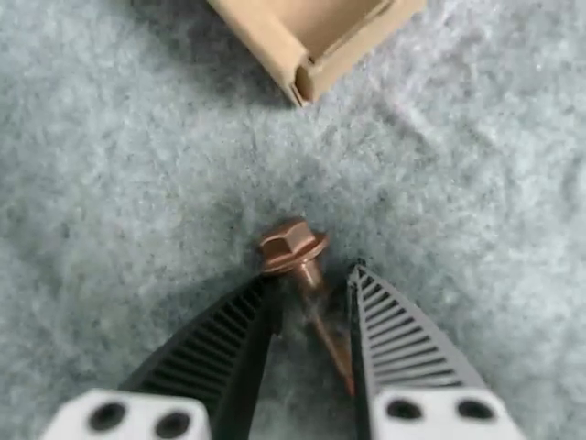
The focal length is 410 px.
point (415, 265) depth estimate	116 mm
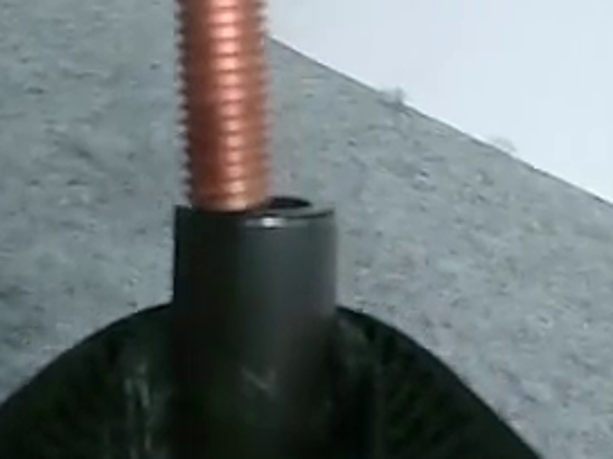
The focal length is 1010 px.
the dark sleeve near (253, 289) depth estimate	113 mm
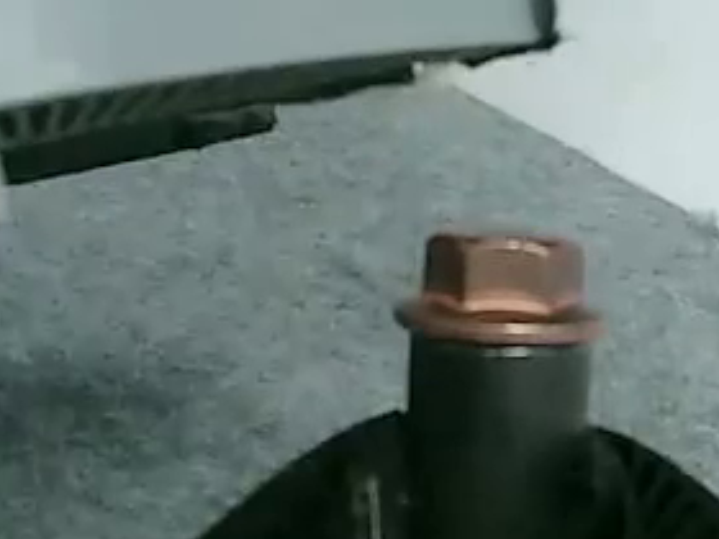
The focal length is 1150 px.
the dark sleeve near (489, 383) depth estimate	112 mm
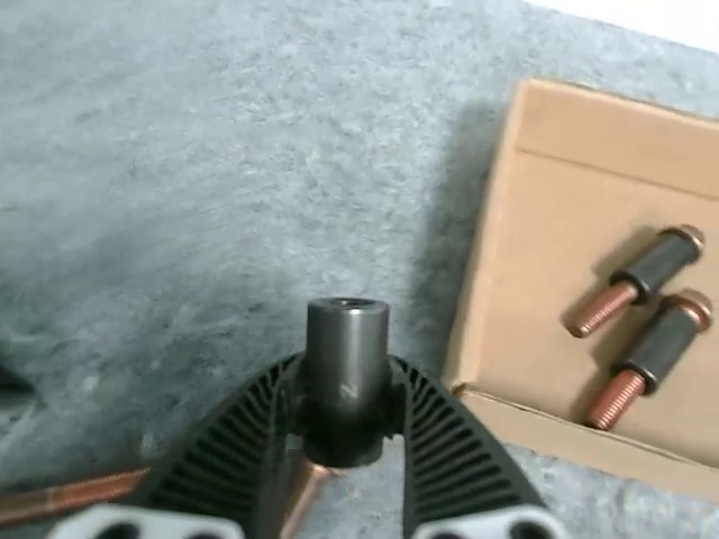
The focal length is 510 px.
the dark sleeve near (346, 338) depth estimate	112 mm
